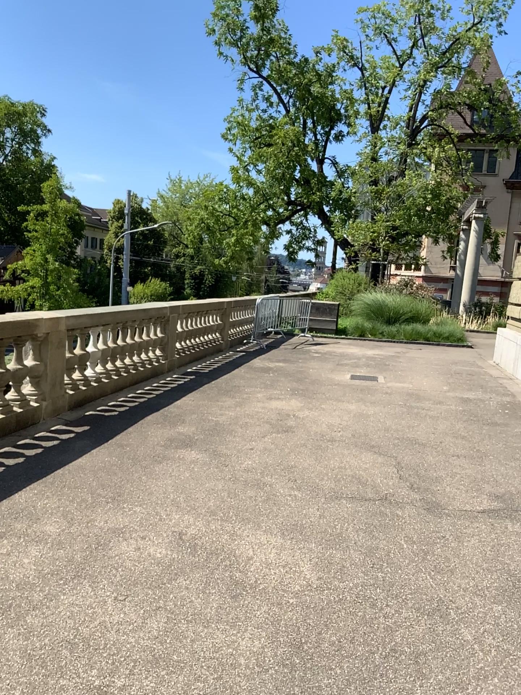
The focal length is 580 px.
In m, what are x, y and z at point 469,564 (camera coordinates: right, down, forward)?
(1.15, 1.23, 3.17)

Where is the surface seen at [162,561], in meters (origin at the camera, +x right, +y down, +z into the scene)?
(-0.53, 1.21, 3.16)

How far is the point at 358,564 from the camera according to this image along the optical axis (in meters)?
3.15

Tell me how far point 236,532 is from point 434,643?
4.54ft

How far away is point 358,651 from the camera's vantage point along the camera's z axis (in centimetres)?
243

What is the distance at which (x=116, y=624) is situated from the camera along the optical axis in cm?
256

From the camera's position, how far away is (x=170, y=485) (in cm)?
425

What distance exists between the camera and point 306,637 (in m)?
2.49

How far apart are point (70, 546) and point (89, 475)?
39.6 inches

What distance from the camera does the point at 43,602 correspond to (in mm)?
2748

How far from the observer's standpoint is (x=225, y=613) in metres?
2.67

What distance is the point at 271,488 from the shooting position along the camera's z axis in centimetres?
431

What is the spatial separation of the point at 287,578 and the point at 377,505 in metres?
1.14

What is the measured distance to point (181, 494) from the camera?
13.6 feet

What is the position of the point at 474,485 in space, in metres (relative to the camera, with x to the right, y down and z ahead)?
(1.57, 1.06, 4.22)
